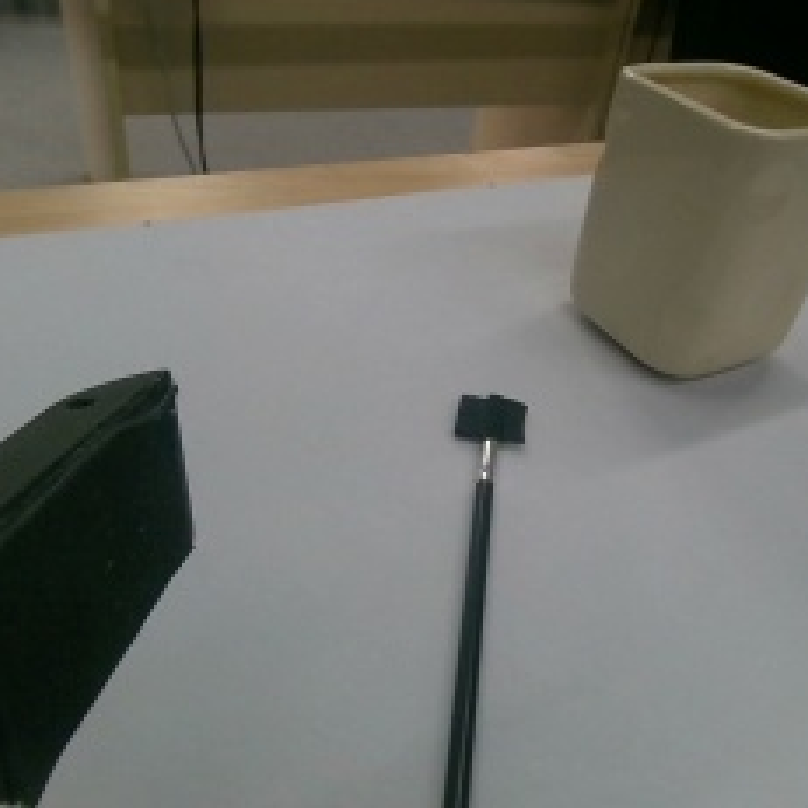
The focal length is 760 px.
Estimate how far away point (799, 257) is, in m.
0.297
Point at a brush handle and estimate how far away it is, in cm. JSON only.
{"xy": [470, 645], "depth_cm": 20.1}
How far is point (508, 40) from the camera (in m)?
1.740
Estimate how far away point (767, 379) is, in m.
0.334
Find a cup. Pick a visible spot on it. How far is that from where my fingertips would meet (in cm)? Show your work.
Where the fingertips would meet: at (550, 402), depth ≈ 11.2 cm
Cup: at (736, 152), depth ≈ 25.7 cm
Ahead = object depth - fingertip depth = 25.7 - 11.2 = 14.5 cm
Right of the fingertips ≈ 7.6 cm
Down from the fingertips ≈ -8.2 cm
Distance = √(ahead² + right² + down²) = √(14.5² + 7.6² + (-8.2)²) = 18.3 cm
